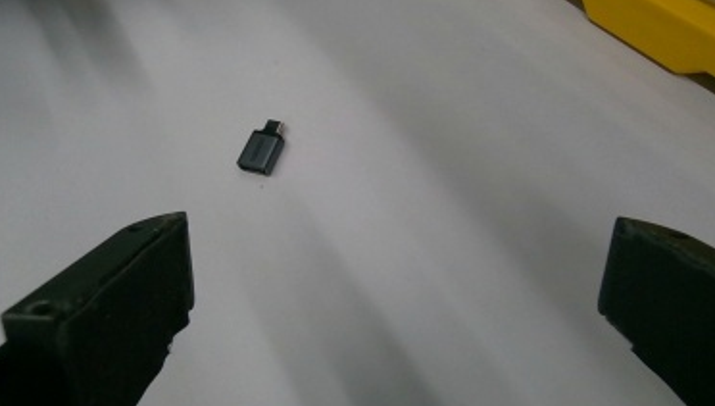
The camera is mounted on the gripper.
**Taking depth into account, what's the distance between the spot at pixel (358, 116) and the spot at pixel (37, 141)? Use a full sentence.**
The straight-line distance between the spot at pixel (358, 116) and the spot at pixel (37, 141) is 0.161 m.

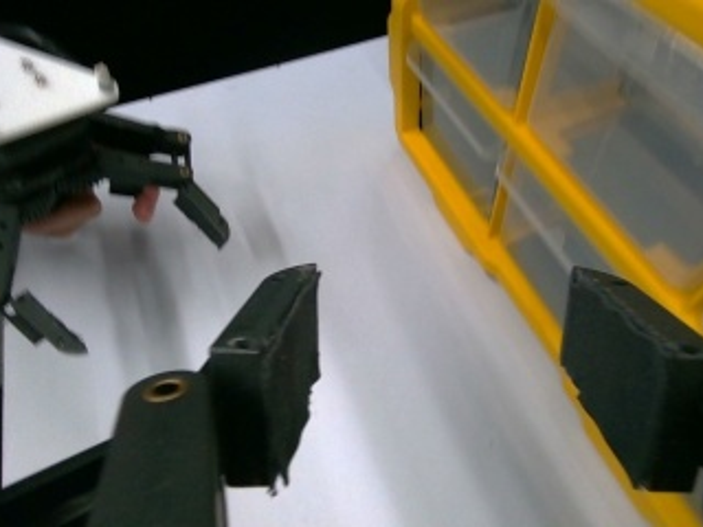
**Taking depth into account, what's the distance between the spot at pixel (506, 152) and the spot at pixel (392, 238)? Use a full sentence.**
The straight-line distance between the spot at pixel (506, 152) and the spot at pixel (392, 238) is 0.127 m.

